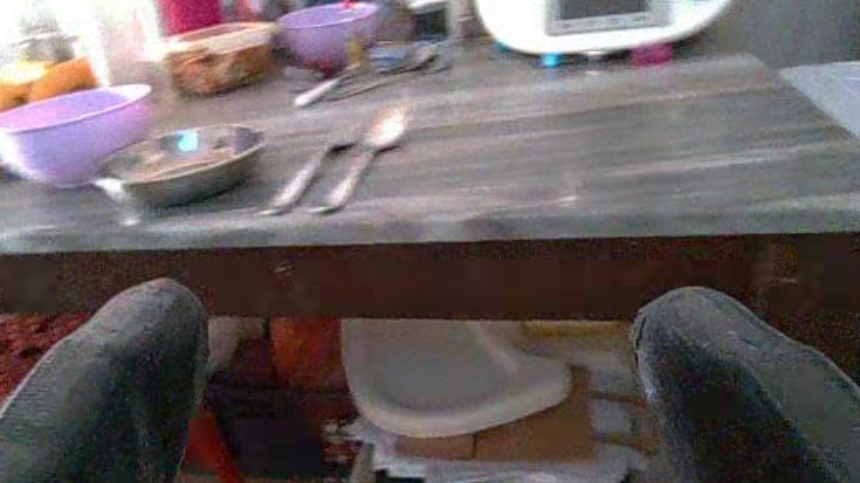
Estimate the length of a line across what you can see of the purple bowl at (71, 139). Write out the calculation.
Real size ~ 14.0 cm
Edges: (0, 156), (149, 121)
Size in pixels = sqrt((149 - 0)**2 + (156 - 121)**2) = 153 px
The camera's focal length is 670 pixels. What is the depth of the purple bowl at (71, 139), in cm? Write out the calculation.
Depth = focal length * real size / size in pixels = 670 * 14.0 / 153 = 61.3 cm
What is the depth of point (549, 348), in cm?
93.9
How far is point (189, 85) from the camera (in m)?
0.862
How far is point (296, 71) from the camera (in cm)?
89.6
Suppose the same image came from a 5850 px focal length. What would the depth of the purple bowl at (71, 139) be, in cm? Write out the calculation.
Depth = focal length * real size / size in pixels = 5850 * 14.0 / 153 = 535.3 cm
